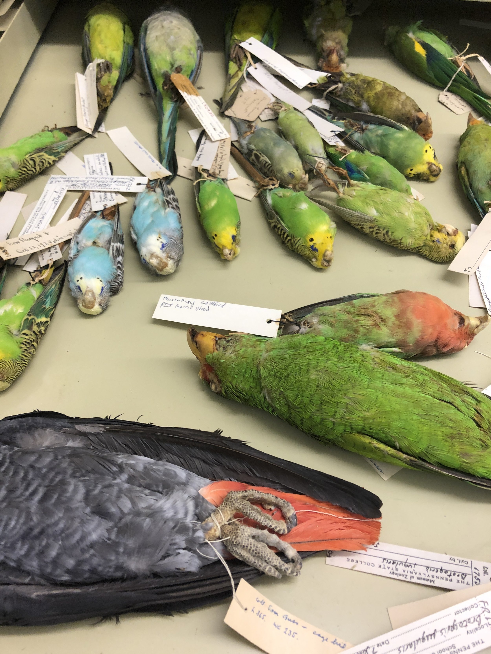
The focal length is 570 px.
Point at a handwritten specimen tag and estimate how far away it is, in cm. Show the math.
Position in the image: (218, 314)
Edge pixels: (156, 306), (277, 324)
Apparent span = √((277 − 156)² + (324 − 306)²) = 122 px
Physical span ≈ 8.8 cm
Depth = focal length × physical span / apparent span = 570 × 8.8 / 122 = 41.1 cm
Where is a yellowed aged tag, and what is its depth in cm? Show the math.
Position in the image: (249, 105)
Edge pixels: (225, 115), (268, 96)
Apparent span = √((268 − 225)² + (115 − 96)²) = 47 px
Physical span ≈ 4.3 cm
Depth = focal length × physical span / apparent span = 570 × 4.3 / 47 = 52.1 cm
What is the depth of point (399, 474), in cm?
35.9
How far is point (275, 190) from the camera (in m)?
0.460
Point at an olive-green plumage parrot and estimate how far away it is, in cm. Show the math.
Position in the image: (394, 221)
Edge pixels: (314, 188), (459, 248)
Apparent span = √((459 − 314)² + (248 − 188)²) = 157 px
Physical span ≈ 11.9 cm
Depth = focal length × physical span / apparent span = 570 × 11.9 / 157 = 43.2 cm
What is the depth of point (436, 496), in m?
0.352
